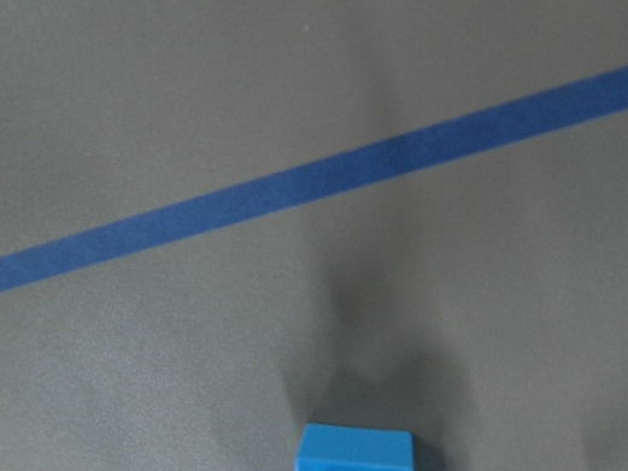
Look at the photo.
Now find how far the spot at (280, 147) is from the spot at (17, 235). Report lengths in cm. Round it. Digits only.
9
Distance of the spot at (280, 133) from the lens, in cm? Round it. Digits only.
16
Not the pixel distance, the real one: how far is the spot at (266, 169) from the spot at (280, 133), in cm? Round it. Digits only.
1
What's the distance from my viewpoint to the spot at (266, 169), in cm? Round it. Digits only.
16
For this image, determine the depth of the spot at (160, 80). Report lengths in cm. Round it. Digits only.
16
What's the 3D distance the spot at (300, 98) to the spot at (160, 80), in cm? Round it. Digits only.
4
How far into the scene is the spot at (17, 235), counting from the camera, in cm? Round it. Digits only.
17
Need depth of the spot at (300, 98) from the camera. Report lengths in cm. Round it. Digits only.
15
